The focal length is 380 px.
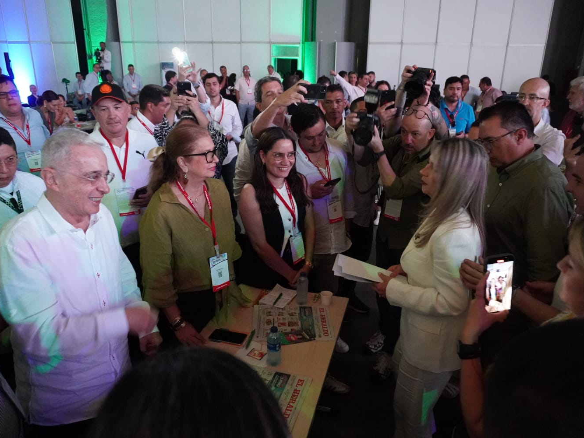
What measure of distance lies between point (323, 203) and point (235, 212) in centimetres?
199

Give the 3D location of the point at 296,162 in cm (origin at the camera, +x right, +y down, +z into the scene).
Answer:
(4, -42, 286)

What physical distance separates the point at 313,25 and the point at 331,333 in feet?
38.0

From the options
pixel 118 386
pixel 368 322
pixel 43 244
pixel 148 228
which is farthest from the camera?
pixel 368 322

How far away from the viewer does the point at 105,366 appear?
5.05 ft

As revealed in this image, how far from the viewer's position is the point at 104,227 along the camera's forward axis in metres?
1.64

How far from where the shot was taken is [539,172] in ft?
6.39

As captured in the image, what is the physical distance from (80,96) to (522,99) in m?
12.9

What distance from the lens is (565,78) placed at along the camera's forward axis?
996 centimetres

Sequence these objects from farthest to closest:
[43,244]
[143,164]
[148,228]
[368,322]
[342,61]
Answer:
[342,61], [368,322], [143,164], [148,228], [43,244]

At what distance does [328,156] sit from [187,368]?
2519 mm

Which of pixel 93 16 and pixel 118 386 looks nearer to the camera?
pixel 118 386

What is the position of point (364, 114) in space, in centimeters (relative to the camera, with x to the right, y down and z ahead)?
(51, -73, 267)

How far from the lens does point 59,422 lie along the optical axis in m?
1.49

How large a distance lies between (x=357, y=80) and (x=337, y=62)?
1785mm

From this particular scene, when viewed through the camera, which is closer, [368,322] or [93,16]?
[368,322]

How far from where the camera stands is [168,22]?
12.4 m

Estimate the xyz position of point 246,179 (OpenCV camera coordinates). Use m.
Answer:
(-0.36, -0.32, 3.05)

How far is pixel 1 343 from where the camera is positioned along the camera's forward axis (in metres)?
1.76

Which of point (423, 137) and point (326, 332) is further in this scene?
point (423, 137)

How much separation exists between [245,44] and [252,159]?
10587 mm

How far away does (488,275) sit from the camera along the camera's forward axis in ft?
4.52

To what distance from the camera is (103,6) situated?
12823 mm
